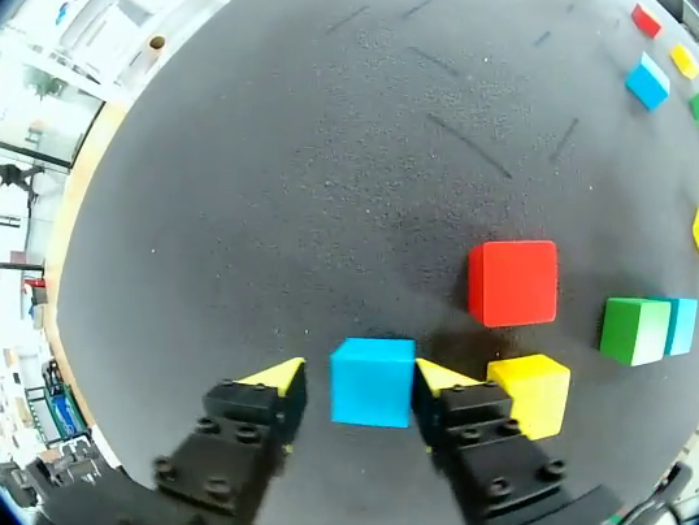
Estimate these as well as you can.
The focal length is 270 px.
The distance from the camera to the red cube near (513, 281) comes out to 8.2 cm.
Subtracting the depth of the yellow cube near (529, 393) from that of the spot at pixel (129, 317) gives 8.5 cm.
By my estimate, the blue cube near (372, 385) is 9.0 cm from the camera.
By my estimate, the spot at pixel (556, 133) is 10.4 cm from the camera.
